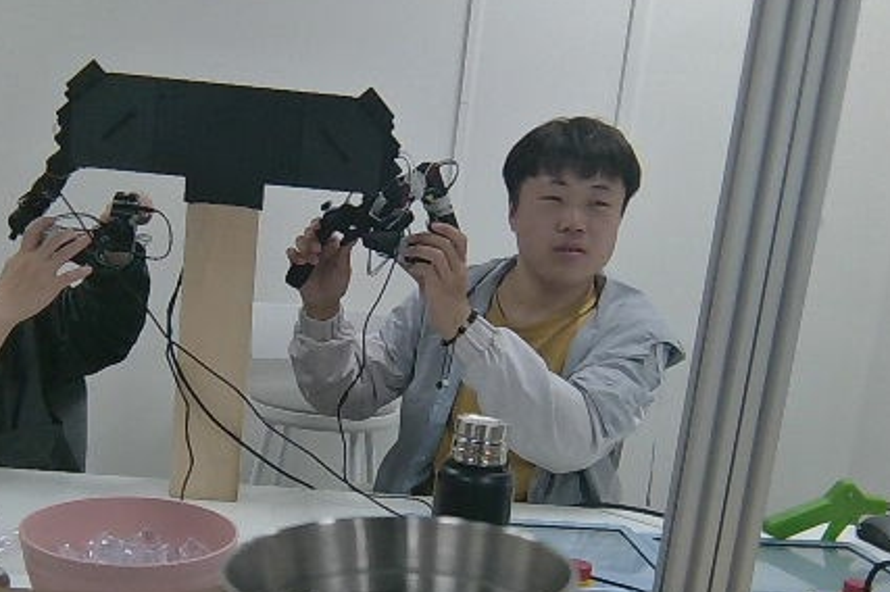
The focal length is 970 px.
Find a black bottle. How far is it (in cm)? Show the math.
Pixel: (474, 486)
Endpoints: (447, 463), (511, 473)
Size in pixels = √((511 - 447)² + (473 - 463)²) = 65 px
Physical size ≈ 5.7 cm
Distance = focal length · physical size / size in pixels = 970 · 5.7 / 65 = 85.1 cm
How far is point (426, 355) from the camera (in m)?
1.662
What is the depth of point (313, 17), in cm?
246.2
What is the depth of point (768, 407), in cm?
68.4
